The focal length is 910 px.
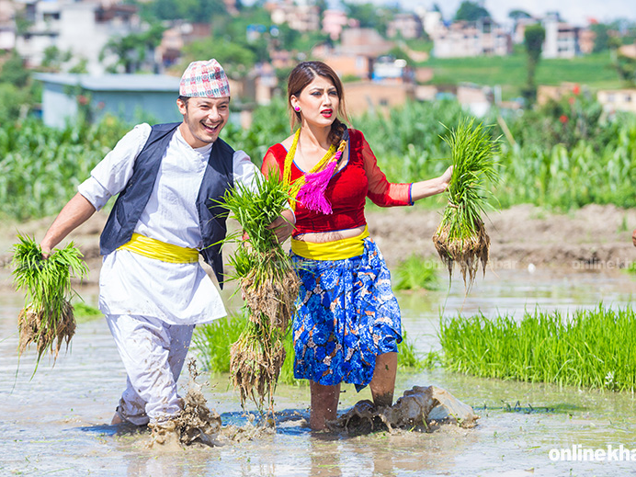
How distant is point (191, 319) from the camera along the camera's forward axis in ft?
15.8

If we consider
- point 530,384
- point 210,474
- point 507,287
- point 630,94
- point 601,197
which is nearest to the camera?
point 210,474

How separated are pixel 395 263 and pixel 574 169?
5133mm

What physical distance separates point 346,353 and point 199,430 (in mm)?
893

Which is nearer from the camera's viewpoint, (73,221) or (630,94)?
(73,221)

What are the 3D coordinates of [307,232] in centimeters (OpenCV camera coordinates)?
(-6, -3, 502)

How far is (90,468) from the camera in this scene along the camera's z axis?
451 centimetres

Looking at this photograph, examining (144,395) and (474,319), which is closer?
(144,395)

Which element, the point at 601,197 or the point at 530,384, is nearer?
the point at 530,384

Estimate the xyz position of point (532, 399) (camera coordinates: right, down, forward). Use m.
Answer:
(1.39, 1.04, 5.91)

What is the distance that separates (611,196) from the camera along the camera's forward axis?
49.7 ft

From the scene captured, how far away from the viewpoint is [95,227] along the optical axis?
15559mm

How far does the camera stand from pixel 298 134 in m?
5.11

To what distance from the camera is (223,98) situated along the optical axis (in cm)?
481

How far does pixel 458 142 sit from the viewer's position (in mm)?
5168

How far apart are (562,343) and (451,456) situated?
5.94 ft

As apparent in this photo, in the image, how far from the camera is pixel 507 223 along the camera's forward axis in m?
14.9

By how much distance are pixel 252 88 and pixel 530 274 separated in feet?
194

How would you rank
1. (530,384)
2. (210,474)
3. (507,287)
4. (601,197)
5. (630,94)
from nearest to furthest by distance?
(210,474) < (530,384) < (507,287) < (601,197) < (630,94)

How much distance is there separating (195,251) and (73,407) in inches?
64.6

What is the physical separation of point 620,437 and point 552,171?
11.9 meters

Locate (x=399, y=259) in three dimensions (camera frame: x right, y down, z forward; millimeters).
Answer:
(1124, 292, 12631)

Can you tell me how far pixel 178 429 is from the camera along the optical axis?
4821 millimetres
